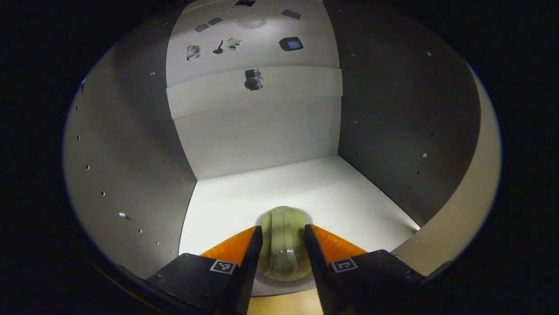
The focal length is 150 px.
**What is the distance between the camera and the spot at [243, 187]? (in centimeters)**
Somewhere near 27.9 centimeters.

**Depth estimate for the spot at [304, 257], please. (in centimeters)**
10.7 centimeters, roughly.

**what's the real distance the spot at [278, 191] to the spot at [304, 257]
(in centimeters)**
Approximately 16.0 centimeters.

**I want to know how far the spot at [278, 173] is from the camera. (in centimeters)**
About 31.4 centimeters from the camera.

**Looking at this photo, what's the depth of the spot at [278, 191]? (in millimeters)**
It's about 261 millimeters away.

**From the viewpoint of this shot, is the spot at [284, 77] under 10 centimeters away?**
No.

